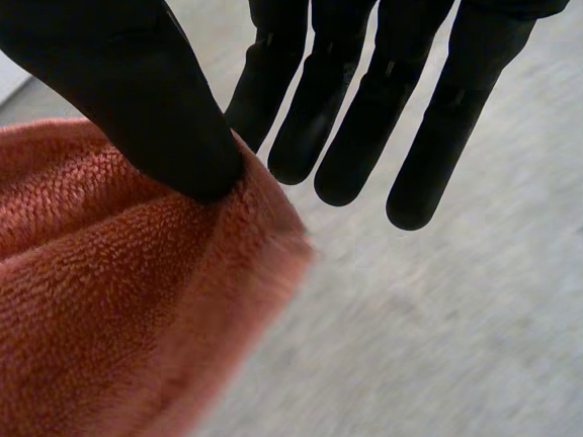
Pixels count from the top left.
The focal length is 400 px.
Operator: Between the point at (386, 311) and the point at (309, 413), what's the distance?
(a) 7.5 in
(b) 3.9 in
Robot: a
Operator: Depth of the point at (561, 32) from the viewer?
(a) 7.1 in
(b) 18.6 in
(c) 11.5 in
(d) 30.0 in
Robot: d
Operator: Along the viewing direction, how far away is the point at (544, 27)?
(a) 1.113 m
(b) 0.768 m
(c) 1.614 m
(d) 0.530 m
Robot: b
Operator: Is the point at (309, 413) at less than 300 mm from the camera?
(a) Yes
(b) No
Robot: b
